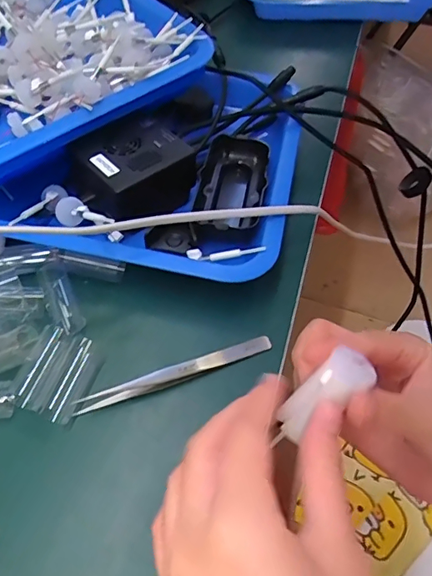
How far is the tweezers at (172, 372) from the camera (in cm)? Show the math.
Edge pixels: (74, 412), (269, 340)
True size across the view ≈ 13.1 cm
Size in the image = √((269 − 74)² + (412 − 340)²) = 208 px
Focal length ≈ 490 px
Depth = focal length × true size / size in the image = 490 × 13.1 / 208 = 30.9 cm
